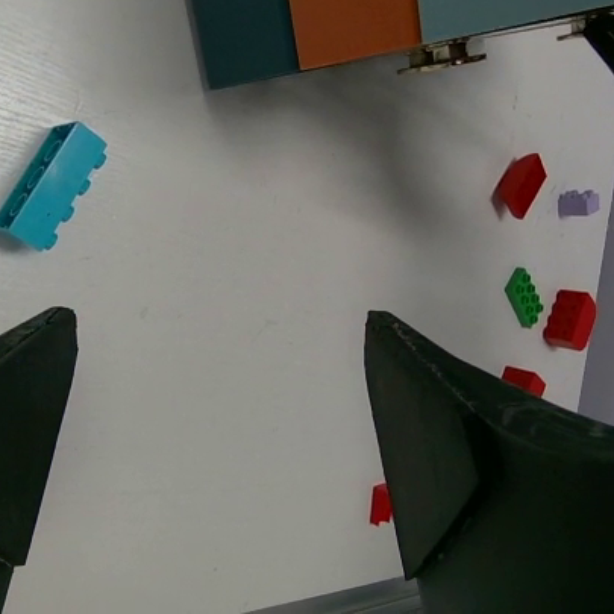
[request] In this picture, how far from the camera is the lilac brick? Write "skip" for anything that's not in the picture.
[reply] ~65.8 cm
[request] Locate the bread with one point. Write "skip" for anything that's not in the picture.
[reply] skip
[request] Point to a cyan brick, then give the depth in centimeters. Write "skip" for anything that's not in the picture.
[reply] 49,184, 28.3 cm
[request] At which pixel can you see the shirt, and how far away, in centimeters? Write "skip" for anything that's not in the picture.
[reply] skip
